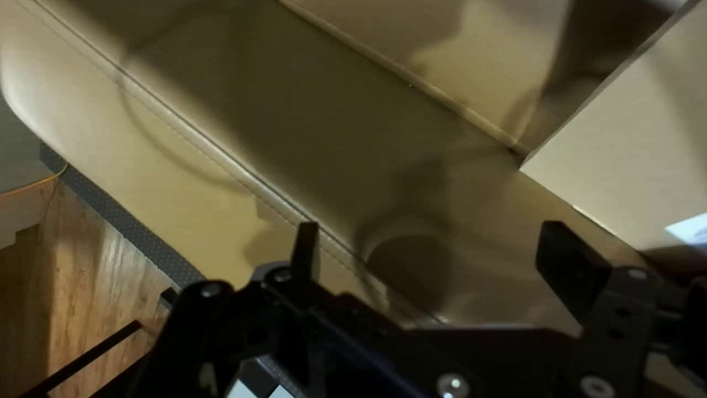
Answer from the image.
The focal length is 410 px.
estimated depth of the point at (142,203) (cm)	26.3
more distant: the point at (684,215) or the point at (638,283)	point at (684,215)
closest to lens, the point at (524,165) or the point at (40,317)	point at (524,165)
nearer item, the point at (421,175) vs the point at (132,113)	point at (132,113)
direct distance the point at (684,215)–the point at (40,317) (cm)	280.0
